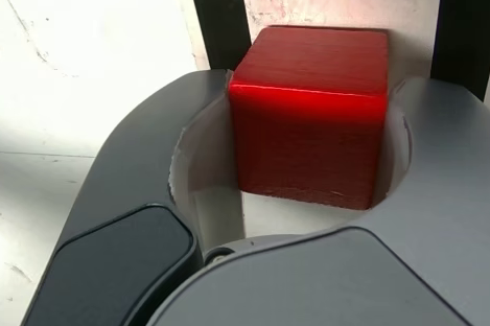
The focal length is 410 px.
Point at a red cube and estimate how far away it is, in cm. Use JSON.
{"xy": [308, 86], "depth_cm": 10.4}
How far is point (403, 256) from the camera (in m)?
0.06
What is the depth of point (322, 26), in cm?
13.8
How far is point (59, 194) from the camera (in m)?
0.25
